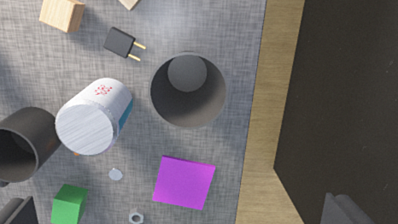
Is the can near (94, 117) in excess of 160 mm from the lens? Yes
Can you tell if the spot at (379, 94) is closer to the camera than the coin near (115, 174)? No
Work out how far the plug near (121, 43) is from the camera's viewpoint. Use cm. Roughly 36.0 cm
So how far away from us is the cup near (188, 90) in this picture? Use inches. Roughly 15.8 in
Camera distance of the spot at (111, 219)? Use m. Roughly 0.487 m
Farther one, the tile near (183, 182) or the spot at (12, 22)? The tile near (183, 182)
